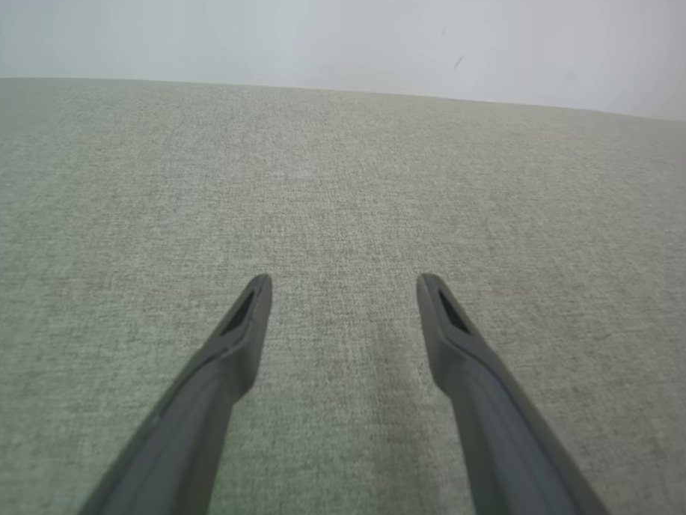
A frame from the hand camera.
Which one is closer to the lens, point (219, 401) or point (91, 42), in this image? Point (219, 401) is closer.
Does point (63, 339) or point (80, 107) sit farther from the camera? The farther one is point (80, 107).
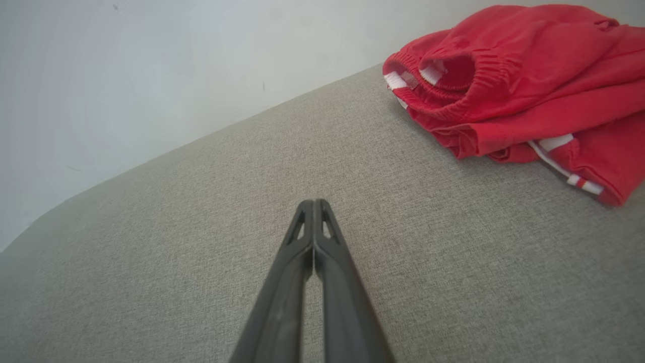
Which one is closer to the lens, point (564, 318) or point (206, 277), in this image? Point (564, 318) is closer.
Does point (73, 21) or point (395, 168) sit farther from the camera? The farther one is point (73, 21).
